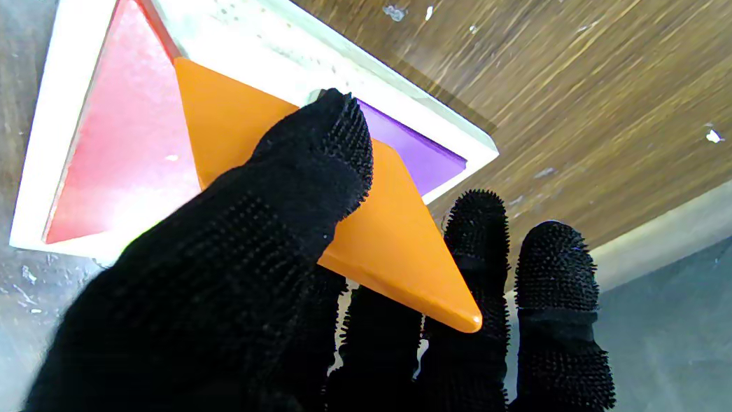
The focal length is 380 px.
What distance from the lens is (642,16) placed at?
0.442 feet

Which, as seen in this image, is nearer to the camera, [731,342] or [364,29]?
[364,29]

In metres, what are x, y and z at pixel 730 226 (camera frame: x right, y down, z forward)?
(0.265, 0.015, 0.275)

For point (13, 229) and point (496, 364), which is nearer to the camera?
point (496, 364)

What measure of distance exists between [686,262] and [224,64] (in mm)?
356

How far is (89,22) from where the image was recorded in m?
0.095

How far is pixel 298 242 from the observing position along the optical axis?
0.215 feet

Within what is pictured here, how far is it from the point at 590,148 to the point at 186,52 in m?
0.192

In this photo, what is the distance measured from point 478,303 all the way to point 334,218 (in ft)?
0.197

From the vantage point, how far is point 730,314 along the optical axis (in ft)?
0.891

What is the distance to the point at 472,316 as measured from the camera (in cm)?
10.2

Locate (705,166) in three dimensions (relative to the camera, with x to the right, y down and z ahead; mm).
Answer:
(211, -24, 237)

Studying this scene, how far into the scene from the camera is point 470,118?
166 millimetres

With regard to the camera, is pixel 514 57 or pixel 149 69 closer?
pixel 149 69

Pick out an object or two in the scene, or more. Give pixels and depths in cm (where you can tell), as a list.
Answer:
- red triangle (122,135): 12.5 cm
- orange triangle (390,227)

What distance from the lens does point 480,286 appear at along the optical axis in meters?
0.114

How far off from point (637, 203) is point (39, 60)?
32.9 centimetres

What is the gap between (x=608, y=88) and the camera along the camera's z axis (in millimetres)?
163
